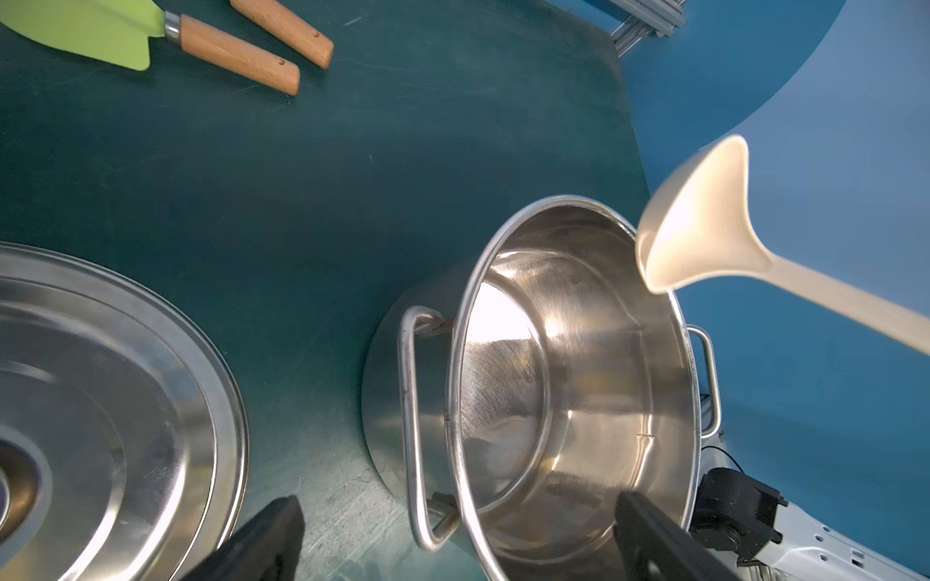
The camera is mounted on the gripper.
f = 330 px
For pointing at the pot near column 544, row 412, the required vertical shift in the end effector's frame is down.
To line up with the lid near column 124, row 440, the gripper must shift left.
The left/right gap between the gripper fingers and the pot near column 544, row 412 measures 104 millimetres right.
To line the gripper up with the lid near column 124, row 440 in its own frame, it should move 208 millimetres left and 73 millimetres down.
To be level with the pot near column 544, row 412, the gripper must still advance 241 millimetres.
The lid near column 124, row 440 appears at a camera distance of 200 millimetres.
